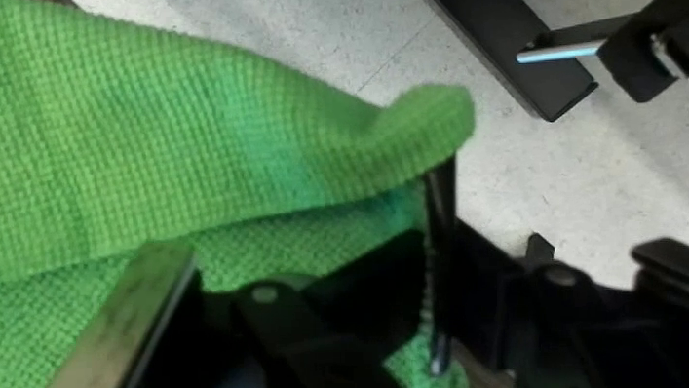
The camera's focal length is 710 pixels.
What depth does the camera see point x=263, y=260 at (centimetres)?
17.1 cm
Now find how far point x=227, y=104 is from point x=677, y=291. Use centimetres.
9.8 cm
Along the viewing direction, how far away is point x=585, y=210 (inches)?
39.5 in
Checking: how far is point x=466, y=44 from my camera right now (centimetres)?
95.1 cm
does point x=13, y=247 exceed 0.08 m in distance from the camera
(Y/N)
Y
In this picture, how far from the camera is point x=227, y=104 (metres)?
0.161 m
